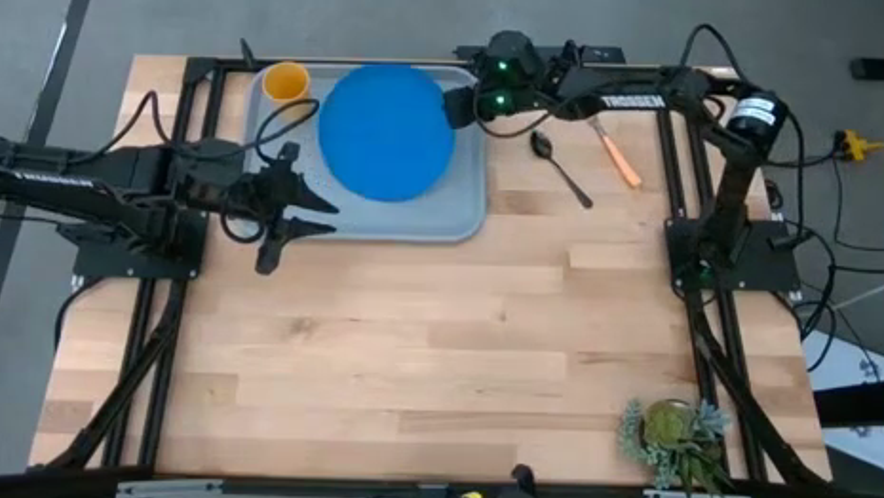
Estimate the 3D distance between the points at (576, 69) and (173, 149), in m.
0.568
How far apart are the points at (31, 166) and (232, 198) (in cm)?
23.5
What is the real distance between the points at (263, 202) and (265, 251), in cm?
6.4
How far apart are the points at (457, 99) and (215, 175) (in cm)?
39.3
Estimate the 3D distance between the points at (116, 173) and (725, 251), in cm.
86.2
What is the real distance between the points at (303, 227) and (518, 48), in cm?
39.5
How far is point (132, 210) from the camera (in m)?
0.902
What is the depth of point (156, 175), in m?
0.749
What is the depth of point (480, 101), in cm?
98.9
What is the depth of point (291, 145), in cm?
84.5
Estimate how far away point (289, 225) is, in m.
0.807
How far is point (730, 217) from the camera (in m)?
0.877
